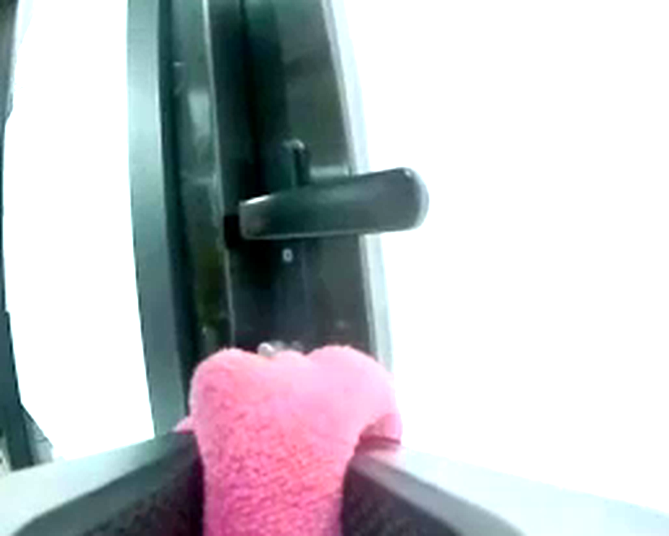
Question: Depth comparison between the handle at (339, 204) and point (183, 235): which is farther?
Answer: Point (183, 235).

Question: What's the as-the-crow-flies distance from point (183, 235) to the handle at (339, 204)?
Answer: 15.4 cm.

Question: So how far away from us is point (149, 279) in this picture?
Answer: 29.2 cm.

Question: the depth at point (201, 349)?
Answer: 27.8 cm.

